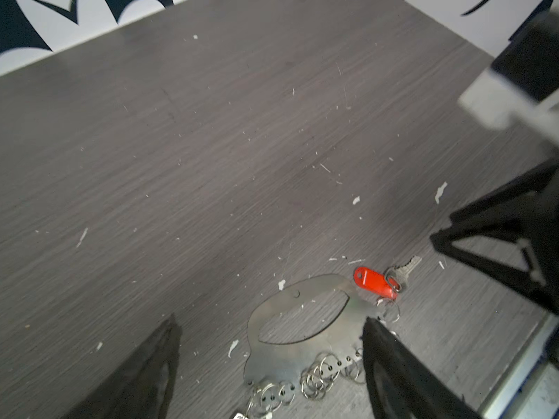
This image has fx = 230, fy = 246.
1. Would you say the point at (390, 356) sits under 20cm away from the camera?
yep
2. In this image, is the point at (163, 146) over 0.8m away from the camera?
nope
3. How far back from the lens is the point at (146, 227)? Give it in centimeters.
It's roughly 28cm from the lens.
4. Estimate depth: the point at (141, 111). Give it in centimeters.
About 34cm from the camera.
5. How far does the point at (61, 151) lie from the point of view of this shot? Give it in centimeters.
The depth is 31cm.
